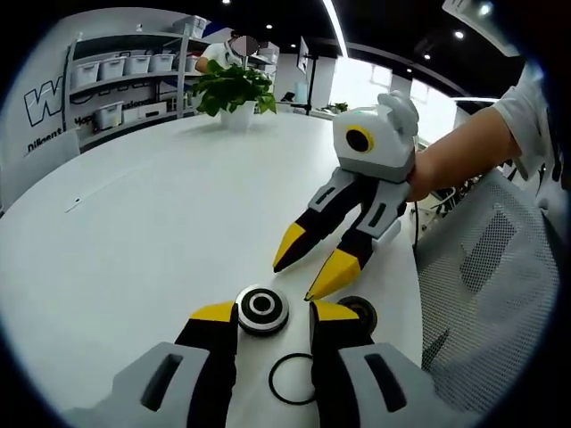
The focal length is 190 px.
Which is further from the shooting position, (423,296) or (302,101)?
(302,101)

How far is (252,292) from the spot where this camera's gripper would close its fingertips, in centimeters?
3.6

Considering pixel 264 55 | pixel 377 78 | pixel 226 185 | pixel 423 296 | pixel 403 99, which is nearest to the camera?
pixel 403 99

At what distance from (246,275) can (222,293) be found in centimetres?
3.0

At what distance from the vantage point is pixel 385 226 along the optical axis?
5.23 inches

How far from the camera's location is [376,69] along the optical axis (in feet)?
11.664

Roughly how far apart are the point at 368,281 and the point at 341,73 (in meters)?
5.880

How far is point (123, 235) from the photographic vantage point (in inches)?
7.14

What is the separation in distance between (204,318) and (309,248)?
125mm

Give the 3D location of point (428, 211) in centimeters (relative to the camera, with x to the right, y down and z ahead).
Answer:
(204.0, -7.1, 204.1)

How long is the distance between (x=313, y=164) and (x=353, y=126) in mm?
322

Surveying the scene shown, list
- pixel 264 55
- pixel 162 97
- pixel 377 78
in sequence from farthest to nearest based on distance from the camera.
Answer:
pixel 377 78, pixel 264 55, pixel 162 97

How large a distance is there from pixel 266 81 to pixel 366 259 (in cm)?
74.9

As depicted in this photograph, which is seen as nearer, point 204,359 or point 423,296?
point 204,359

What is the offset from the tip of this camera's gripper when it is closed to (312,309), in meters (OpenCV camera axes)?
(0.014, -0.005, -0.017)

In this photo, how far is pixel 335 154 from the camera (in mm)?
566

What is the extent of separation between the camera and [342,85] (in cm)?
419.7

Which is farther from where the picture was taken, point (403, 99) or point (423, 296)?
point (423, 296)

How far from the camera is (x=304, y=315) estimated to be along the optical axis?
0.487 feet

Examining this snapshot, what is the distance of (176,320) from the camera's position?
0.404ft

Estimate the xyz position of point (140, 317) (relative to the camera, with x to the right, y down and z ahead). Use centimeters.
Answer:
(-12.4, 8.9, 11.3)

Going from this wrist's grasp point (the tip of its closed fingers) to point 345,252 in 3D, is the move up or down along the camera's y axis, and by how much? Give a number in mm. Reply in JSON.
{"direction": "up", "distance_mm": 31}

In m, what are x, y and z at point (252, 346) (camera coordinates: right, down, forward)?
(-0.023, 0.100, 0.120)

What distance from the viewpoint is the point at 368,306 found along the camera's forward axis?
0.137 m

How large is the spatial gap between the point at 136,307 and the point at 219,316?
0.110 m

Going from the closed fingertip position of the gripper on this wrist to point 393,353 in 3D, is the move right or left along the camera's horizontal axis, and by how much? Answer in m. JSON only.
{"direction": "right", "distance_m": 0.039}

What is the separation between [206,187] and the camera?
0.300 m
